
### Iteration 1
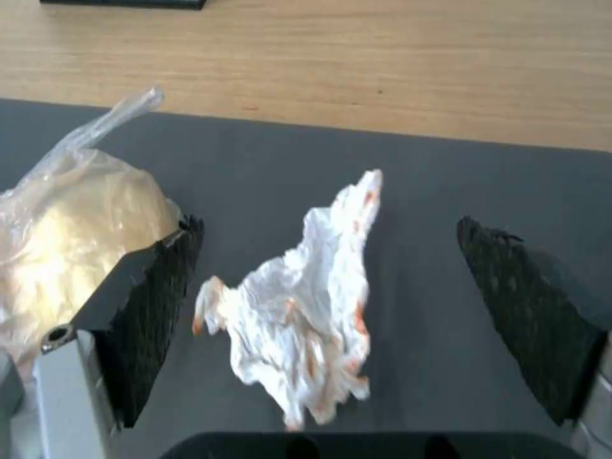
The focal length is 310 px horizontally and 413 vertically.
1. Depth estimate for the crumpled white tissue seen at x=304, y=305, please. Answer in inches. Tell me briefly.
About 5.7 in from the camera.

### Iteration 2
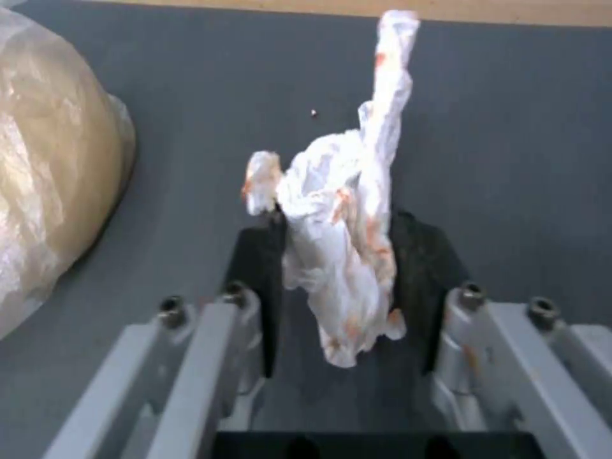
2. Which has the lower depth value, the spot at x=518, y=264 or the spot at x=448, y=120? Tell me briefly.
Looks like the spot at x=518, y=264.

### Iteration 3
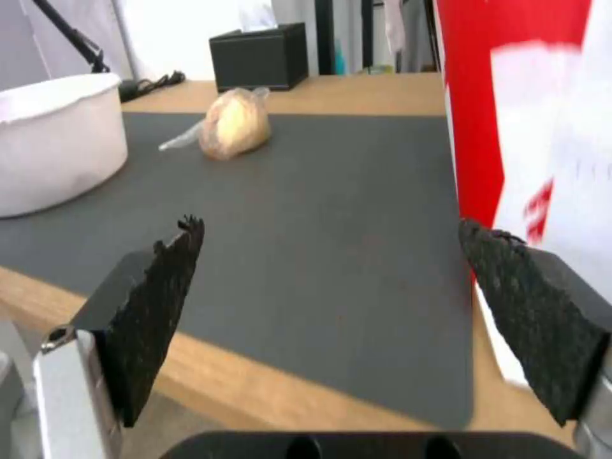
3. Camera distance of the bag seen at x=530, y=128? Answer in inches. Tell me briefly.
About 5.6 in.
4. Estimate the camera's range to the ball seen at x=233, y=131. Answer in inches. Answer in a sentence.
That's 17.3 in.
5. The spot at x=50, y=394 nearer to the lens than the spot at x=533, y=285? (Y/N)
Y.
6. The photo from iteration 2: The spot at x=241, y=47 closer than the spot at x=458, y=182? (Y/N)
N.
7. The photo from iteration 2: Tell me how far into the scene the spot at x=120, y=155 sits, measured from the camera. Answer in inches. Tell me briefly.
5.2 in or so.
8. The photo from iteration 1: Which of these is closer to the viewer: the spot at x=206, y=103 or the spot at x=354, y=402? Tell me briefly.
Looks like the spot at x=354, y=402.
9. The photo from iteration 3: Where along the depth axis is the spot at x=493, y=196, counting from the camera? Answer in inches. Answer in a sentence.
That's 6.6 in.
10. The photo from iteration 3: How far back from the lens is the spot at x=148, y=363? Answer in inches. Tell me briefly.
Estimated at 3.4 in.
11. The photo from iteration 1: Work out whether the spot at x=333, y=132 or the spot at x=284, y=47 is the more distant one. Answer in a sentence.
The spot at x=284, y=47, it's more distant.
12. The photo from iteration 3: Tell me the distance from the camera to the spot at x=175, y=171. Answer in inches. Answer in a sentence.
The depth is 17.2 in.
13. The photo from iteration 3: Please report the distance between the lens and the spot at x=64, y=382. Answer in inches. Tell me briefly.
Roughly 2.5 in.
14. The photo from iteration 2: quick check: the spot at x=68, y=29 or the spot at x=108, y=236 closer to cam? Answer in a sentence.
Pretty sure it's the spot at x=108, y=236.
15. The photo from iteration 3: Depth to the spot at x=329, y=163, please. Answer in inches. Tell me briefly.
Close to 15.9 in.
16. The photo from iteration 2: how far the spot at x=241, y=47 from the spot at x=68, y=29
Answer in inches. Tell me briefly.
Somewhere around 3.9 in.
